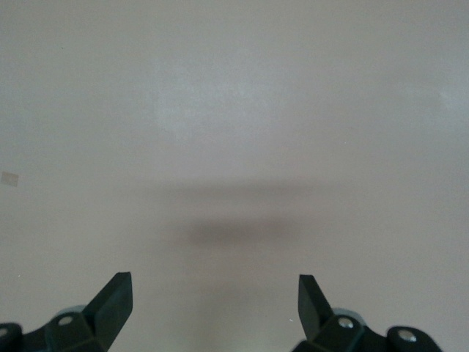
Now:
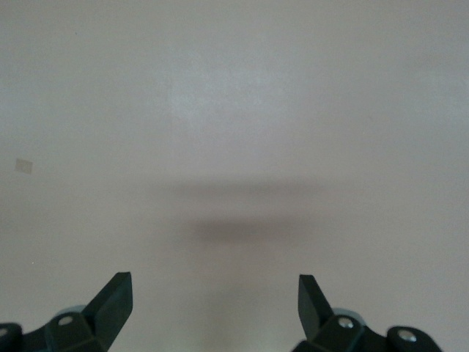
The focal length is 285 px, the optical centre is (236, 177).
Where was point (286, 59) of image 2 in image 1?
[269, 72]
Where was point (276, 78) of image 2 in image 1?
[260, 90]
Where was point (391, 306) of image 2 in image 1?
[375, 309]
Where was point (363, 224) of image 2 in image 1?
[346, 231]
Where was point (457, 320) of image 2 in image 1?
[438, 322]
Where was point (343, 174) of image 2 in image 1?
[326, 182]
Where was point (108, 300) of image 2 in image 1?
on the gripper
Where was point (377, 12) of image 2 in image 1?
[355, 27]
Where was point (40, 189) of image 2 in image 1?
[27, 202]
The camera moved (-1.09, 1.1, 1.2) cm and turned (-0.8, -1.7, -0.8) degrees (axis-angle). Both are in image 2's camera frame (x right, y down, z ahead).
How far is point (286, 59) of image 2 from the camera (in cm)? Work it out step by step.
In image 1: (269, 72)
Lens distortion: small
Without the rotation = (269, 72) rotated by (0.8, 1.7, 0.8) degrees = (279, 68)
Disparity in y = 68 − 59 = 9 px, too small to triangulate
Depth by eye ≈ 51.0 cm
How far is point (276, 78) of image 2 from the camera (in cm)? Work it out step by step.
In image 1: (260, 90)
Lens distortion: small
Without the rotation = (260, 90) rotated by (0.8, 1.7, 0.8) degrees = (270, 86)
Disparity in y = 86 − 78 = 8 px, too small to triangulate
Depth by eye ≈ 51.4 cm
